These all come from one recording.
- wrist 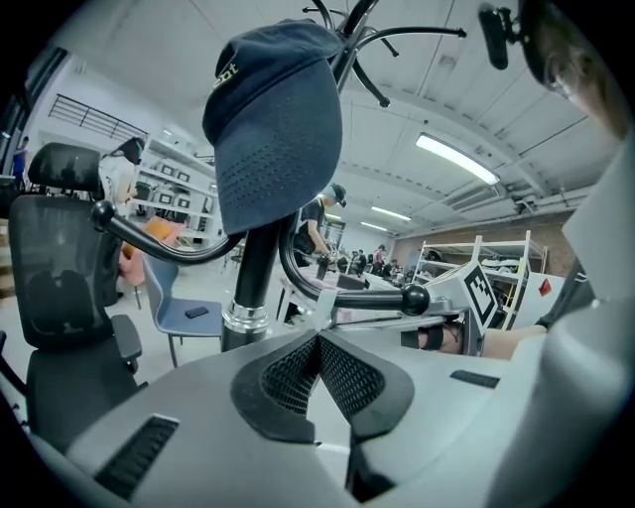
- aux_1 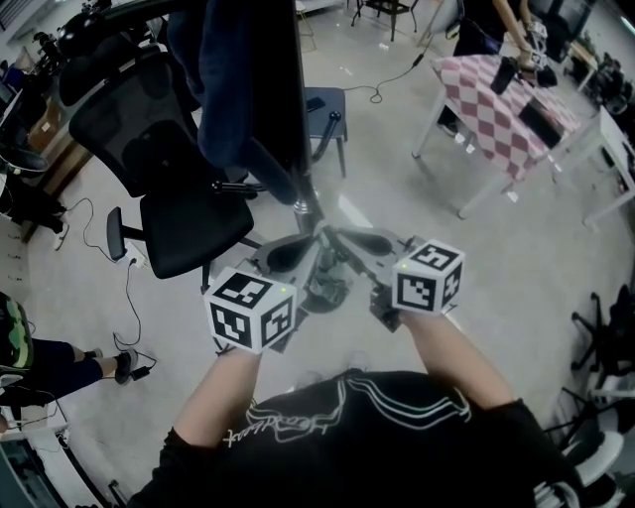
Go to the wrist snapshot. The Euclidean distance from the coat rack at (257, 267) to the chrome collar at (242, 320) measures 0.05 meters.
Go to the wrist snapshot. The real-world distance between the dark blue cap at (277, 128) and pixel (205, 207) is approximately 5.54 meters.
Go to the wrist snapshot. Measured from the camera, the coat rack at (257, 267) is 0.12 meters away.
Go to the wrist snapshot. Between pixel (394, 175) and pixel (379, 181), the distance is 0.35 meters.
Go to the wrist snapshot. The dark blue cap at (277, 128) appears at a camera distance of 0.07 meters.
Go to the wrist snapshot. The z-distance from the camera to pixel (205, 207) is 4.08 meters.
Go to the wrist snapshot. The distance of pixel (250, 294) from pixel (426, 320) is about 0.16 meters.
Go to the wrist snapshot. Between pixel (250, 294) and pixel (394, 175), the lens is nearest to pixel (250, 294).
